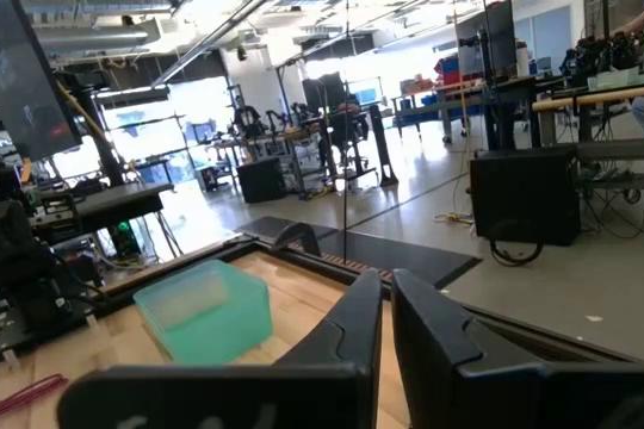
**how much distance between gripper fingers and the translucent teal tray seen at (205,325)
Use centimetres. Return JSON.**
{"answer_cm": 38.3}

